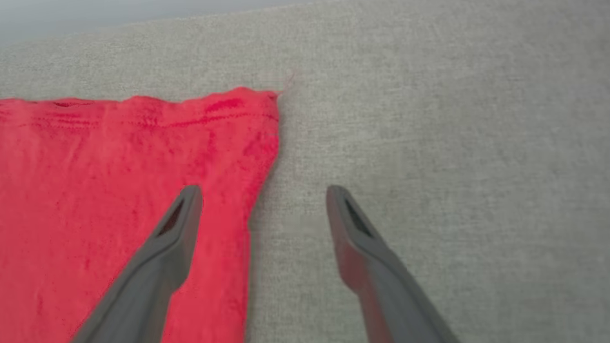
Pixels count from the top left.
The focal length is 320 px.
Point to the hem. column 108, row 109
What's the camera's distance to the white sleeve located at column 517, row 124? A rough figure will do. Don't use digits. Not in this picture
